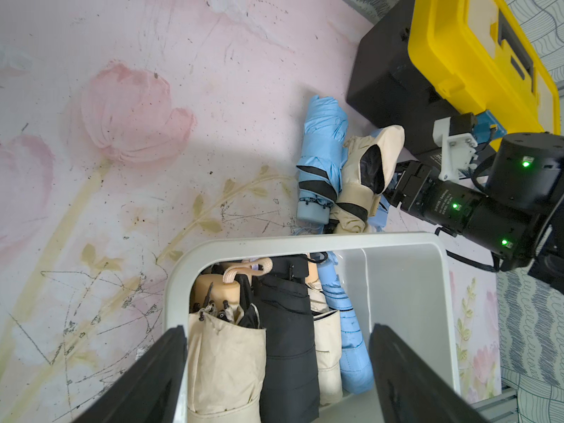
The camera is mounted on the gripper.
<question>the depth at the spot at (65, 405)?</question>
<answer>Looks like 22 cm.</answer>
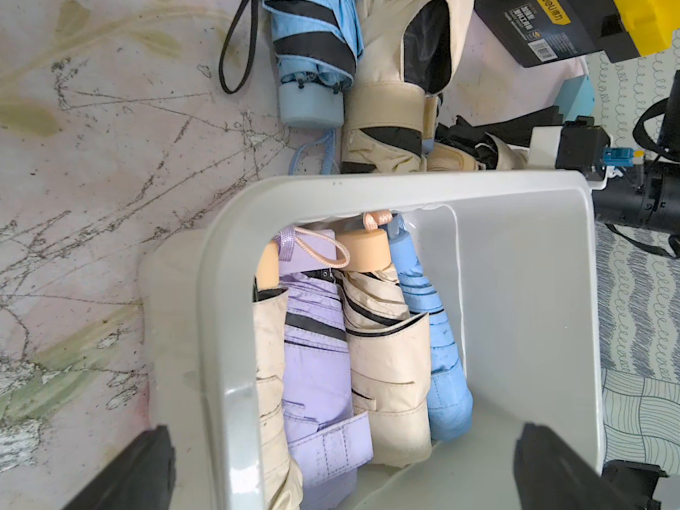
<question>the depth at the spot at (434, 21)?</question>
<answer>Looks like 25 cm.</answer>
